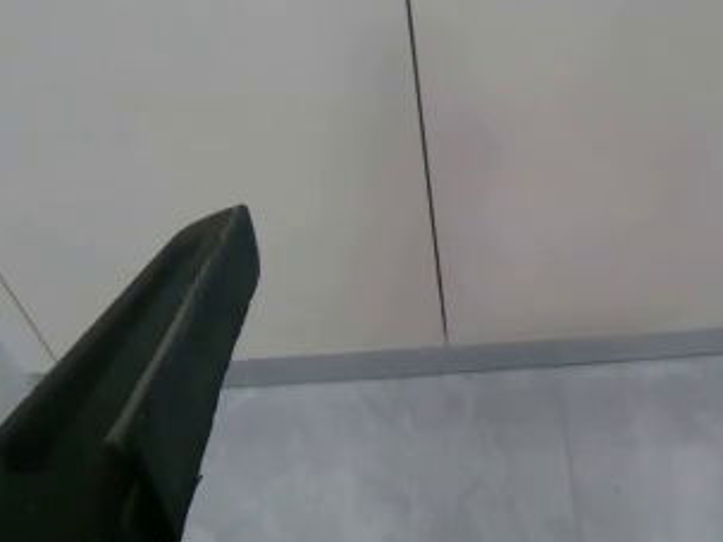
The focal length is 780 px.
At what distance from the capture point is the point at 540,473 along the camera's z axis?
82.6 centimetres

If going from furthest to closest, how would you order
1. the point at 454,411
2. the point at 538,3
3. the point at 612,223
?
the point at 454,411 > the point at 612,223 > the point at 538,3

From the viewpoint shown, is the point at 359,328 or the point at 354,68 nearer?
the point at 354,68

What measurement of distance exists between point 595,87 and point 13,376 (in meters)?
0.63

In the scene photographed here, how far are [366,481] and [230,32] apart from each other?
1.640ft

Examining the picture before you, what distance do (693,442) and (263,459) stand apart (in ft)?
1.57

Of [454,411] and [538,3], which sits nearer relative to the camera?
[538,3]

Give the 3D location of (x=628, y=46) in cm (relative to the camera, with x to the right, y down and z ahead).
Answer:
(20.2, -17.1, 55.8)

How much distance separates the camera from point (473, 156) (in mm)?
640

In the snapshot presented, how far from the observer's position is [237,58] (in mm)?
587

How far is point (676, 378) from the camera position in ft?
2.84

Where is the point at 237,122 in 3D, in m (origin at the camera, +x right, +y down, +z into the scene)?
(-0.094, -0.116, 0.626)

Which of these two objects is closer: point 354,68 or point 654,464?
point 354,68

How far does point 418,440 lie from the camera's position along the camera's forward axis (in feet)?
2.88

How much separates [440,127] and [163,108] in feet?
0.70

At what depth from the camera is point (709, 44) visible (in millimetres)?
551

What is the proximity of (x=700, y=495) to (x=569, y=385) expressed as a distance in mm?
191

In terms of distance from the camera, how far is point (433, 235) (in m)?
0.70

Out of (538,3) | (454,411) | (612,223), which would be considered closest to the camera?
(538,3)

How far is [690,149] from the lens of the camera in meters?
0.62

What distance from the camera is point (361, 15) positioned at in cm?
55.7

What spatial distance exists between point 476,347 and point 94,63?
1.604 ft

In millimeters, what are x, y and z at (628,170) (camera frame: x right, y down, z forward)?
(231, -88, 642)
